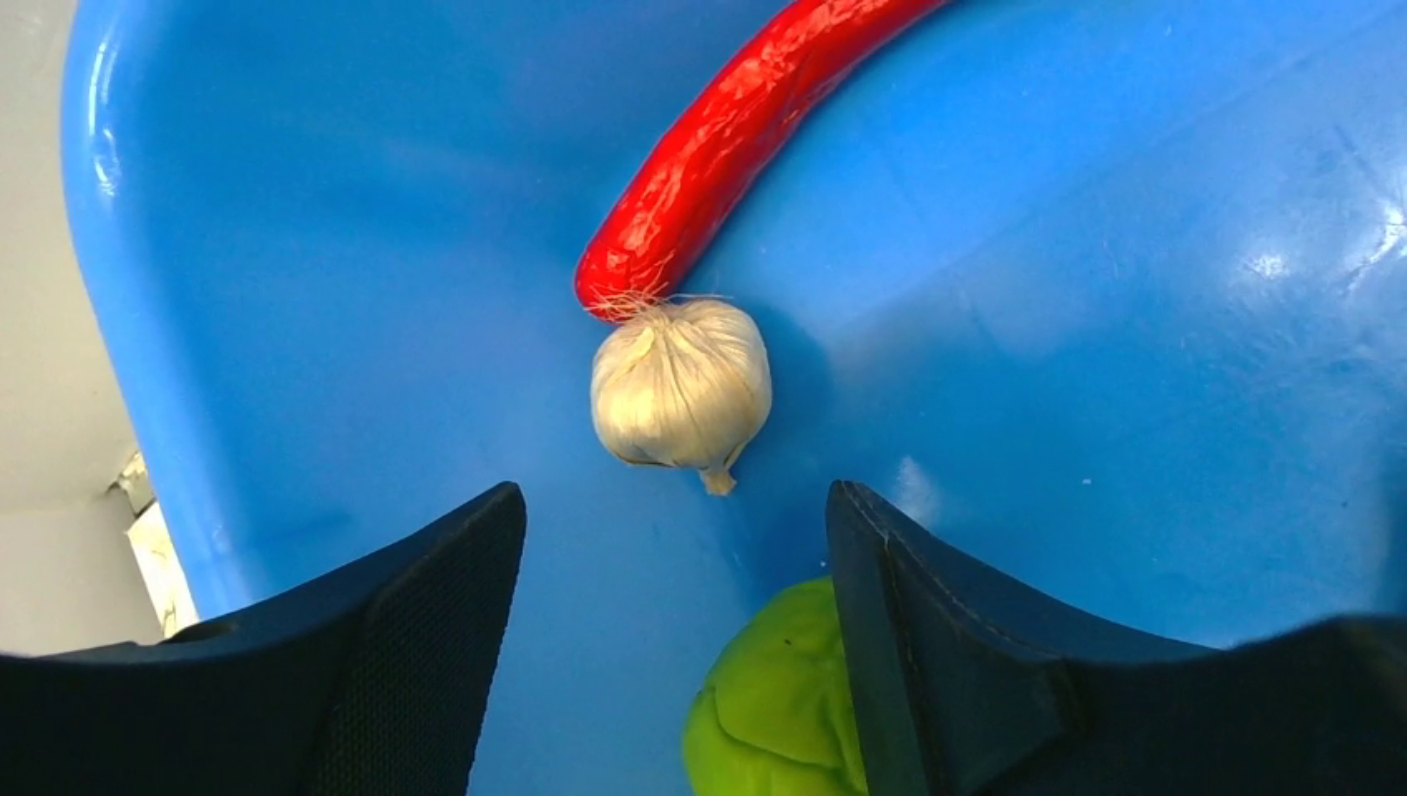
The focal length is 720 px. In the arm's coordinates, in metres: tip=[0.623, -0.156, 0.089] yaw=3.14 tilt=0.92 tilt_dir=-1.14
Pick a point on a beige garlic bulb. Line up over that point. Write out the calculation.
Beige garlic bulb: at (681, 373)
Where the gripper would land: (787, 459)
Gap right in the picture ≈ -0.009 m
Gap up in the picture ≈ 0.025 m
Picture right, in the arm's axes = (cos(yaw), sin(yaw)) = (cos(3.14), sin(3.14)) = (-1.000, 0.002)
Picture up, in the arm's axes = (-sin(yaw), cos(yaw)) = (-0.002, -1.000)
Move = gap right · picture right + gap up · picture up = -0.009 · (-1.000, 0.002) + 0.025 · (-0.002, -1.000) = (0.009, -0.025) m
Goal = tip + move = (0.623, -0.156) + (0.009, -0.025) = (0.632, -0.181) m
Length of the move = √(0.009² + (-0.025)²) = 0.027 m
Lined up to begin with (within 0.02 m)? 0.027 ≥ 0.02, so no
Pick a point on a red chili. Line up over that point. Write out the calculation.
Red chili: at (715, 150)
Where the gripper would land: (787, 459)
Gap right in the picture ≈ -0.008 m
Gap up in the picture ≈ 0.080 m
Picture right, in the arm's axes = (cos(yaw), sin(yaw)) = (cos(3.14), sin(3.14)) = (-1.000, 0.002)
Picture up, in the arm's axes = (-sin(yaw), cos(yaw)) = (-0.002, -1.000)
Move = gap right · picture right + gap up · picture up = -0.008 · (-1.000, 0.002) + 0.080 · (-0.002, -1.000) = (0.008, -0.080) m
Goal = tip + move = (0.623, -0.156) + (0.008, -0.080) = (0.631, -0.236) m
Length of the move = √(0.008² + (-0.080)²) = 0.080 m
Lined up to begin with (within 0.02 m)? 0.080 ≥ 0.02, so no
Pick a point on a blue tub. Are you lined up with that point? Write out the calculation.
Blue tub: at (1057, 256)
Where the gripper would land: (787, 459)
Gap right in the picture ≈ 0.068 m
Gap up in the picture ≈ 0.052 m
Picture right, in the arm's axes = (cos(yaw), sin(yaw)) = (cos(3.14), sin(3.14)) = (-1.000, 0.002)
Picture up, in the arm's axes = (-sin(yaw), cos(yaw)) = (-0.002, -1.000)
Move = gap right · picture right + gap up · picture up = 0.068 · (-1.000, 0.002) + 0.052 · (-0.002, -1.000) = (-0.068, -0.052) m
Goal = tip + move = (0.623, -0.156) + (-0.068, -0.052) = (0.555, -0.208) m
Length of the move = √((-0.068)² + (-0.052)²) = 0.086 m
Lined up (within 0.02 m)? 0.086 ≥ 0.02, so no
